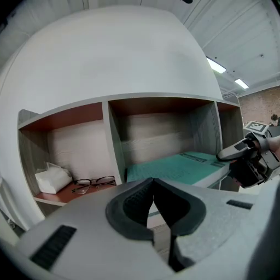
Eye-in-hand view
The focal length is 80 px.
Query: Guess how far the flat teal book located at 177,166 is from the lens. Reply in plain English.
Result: Roughly 7.7 inches.
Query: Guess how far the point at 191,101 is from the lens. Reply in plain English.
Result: Roughly 7.5 inches.
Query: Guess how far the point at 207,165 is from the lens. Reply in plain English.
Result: Roughly 6.0 inches.
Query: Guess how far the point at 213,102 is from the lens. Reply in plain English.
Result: Roughly 7.2 inches.
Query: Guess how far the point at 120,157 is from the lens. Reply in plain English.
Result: Roughly 8.3 inches.
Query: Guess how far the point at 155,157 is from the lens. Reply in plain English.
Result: Roughly 11.6 inches.
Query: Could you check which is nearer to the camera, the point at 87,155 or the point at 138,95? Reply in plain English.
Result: The closer one is the point at 138,95.
